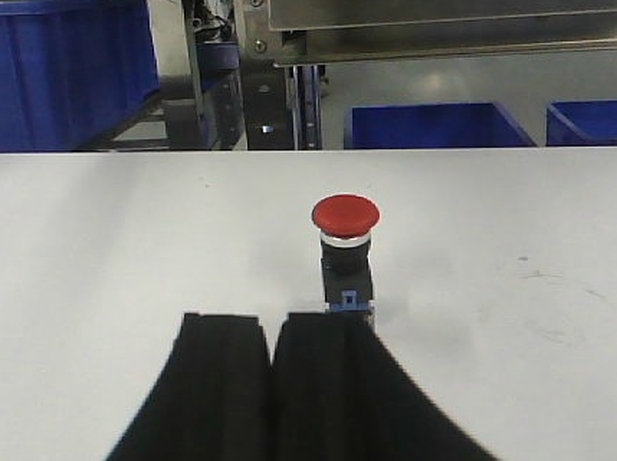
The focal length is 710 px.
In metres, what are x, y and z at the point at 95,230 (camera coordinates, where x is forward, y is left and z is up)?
(0.546, 0.164, 0.000)

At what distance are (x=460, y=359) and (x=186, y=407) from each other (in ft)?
1.100

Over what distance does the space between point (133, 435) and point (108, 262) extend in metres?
0.439

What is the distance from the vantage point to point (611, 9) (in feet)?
1.883

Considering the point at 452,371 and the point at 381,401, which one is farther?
the point at 452,371

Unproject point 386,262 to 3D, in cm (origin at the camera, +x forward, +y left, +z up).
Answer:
(48.8, -5.2, -2.1)

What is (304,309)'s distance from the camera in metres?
0.446

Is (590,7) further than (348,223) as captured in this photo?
Yes

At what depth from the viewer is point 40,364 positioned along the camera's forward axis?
0.412m

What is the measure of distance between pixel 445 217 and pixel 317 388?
45.6 centimetres

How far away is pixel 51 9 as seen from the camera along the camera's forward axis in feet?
2.369

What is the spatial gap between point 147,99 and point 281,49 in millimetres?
491

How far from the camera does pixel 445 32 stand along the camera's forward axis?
61.9cm

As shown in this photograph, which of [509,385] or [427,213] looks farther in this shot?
[427,213]

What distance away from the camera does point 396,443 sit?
7.9cm

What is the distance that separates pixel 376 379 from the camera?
9.3 cm

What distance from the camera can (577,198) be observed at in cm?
55.1

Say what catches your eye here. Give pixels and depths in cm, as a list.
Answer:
- red button (345, 250): 40.6 cm
